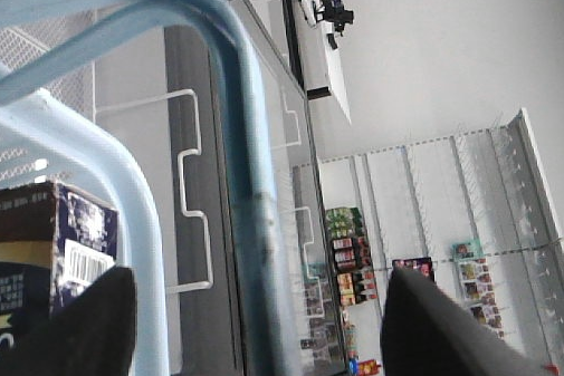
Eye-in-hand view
1. How far away is the cookies at <8, 253> from the hand's fingertips in cm? Tell me briefly.
Around 13.5 centimeters to the cookies at <8, 253>.
2. The basket at <150, 258> is on the left or the right of the end effector? Tell me briefly.
For the basket at <150, 258>, it's left.
3. What forward advance puts the fingertips level with the basket at <150, 258> in cm? Tell me briefly.
14.2 centimeters or so.
